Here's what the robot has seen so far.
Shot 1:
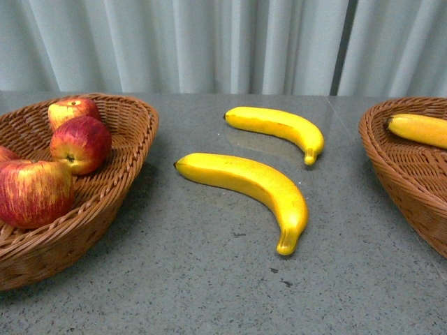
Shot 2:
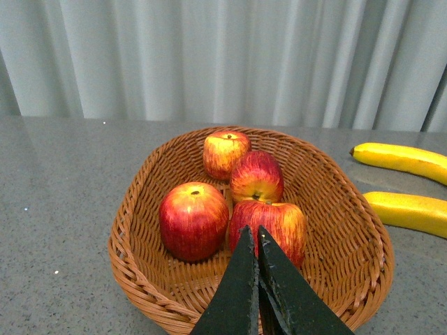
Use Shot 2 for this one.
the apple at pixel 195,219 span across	6.4 cm
